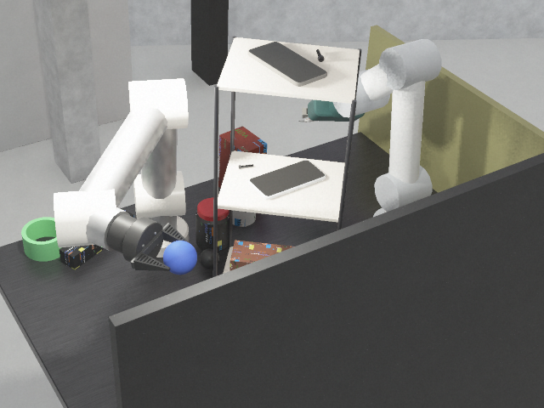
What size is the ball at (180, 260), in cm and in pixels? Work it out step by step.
True size ≈ 5.4 cm
Edges: (180, 240), (180, 274)
Size in pixels = 274 − 240 = 34 px
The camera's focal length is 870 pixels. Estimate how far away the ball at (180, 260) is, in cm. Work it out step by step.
Depth = focal length × true size / size in pixels = 870 × 5.4 / 34 = 138.2 cm
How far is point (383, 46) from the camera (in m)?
2.169
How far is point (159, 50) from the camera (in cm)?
443.6
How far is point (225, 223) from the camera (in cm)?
189.8
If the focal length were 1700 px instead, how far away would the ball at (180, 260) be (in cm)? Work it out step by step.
Depth = focal length × true size / size in pixels = 1700 × 5.4 / 34 = 270.0 cm
